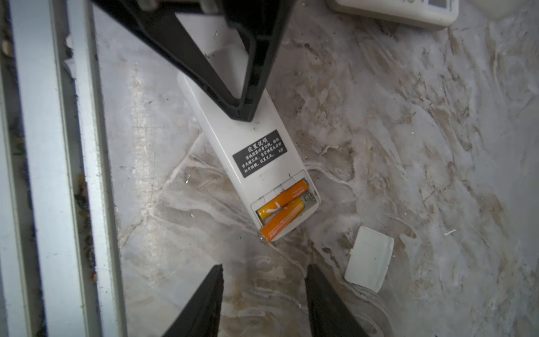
Trimming a strip off just one side edge, which side, left or right, would you crop to cut out the metal rail located at <52, 175> but keep the white remote control located at <242, 137>? Format: JSON
Answer:
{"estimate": "left"}
Which side of the frame should the arm head for if it wants to avoid the loose white battery cover located at <368, 260>: right or left? Format: JSON
Answer:
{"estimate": "left"}
If a box is put right beside the metal rail located at <52, 175> on its left-hand side in the picture, is it horizontally closer to the white remote control located at <242, 137> than the metal rail located at <52, 175> is? Format: JSON
Answer:
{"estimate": "no"}
